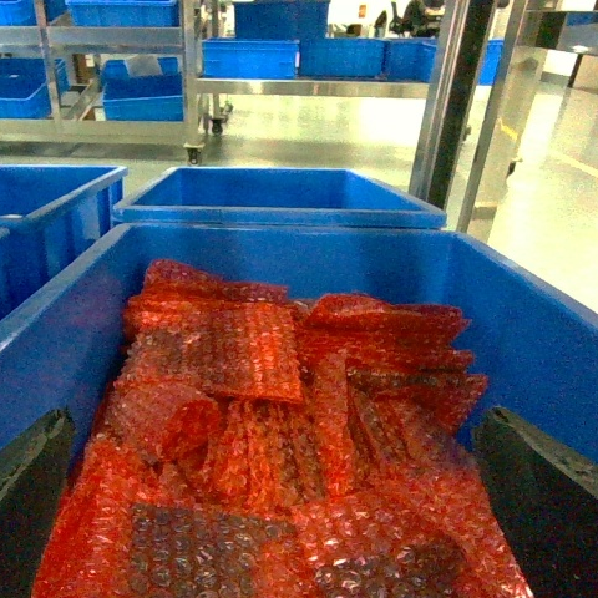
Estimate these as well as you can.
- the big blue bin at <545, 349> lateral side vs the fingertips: right
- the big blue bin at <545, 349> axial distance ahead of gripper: 8.0 in
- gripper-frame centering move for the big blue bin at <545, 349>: 7.9 in right / 4.7 in down
